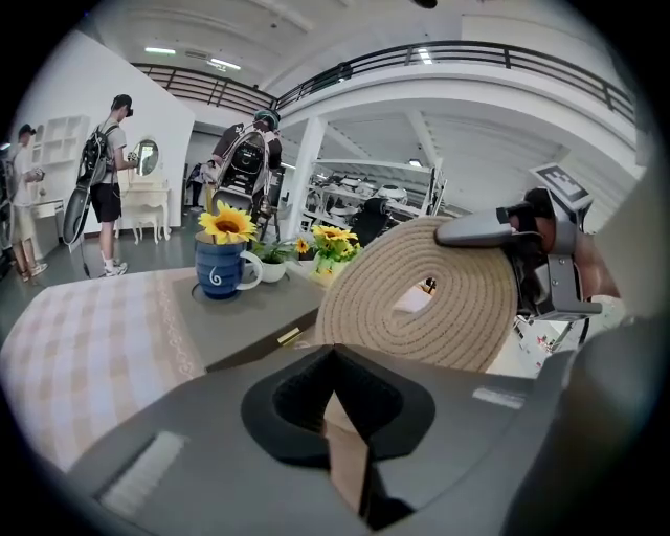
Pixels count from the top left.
### What distance is there between pixel x=192, y=202 and pixel x=327, y=143? Answer in m.
4.27 m

### Where along the depth axis is pixel x=293, y=216, counting from the camera? Answer in m.
2.63 m

### For my depth test, please say which of pixel x=344, y=178 and pixel x=399, y=328 is the farther object.
pixel x=344, y=178

### How far are pixel x=293, y=216 and pixel x=434, y=201 from each other? Answer in m.
2.18 m

